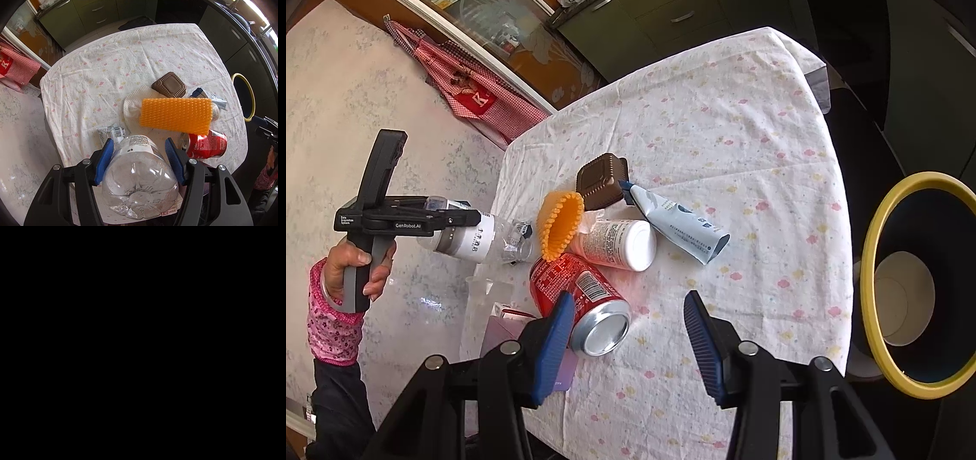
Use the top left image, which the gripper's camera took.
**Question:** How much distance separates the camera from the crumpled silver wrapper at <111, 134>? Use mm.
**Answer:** 211 mm

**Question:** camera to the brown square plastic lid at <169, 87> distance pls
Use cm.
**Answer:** 22.1 cm

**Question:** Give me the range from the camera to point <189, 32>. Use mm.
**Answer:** 262 mm

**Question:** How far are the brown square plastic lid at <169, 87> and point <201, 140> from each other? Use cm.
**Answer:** 13.0 cm

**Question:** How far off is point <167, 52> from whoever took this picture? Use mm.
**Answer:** 266 mm

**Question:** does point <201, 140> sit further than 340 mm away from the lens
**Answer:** no

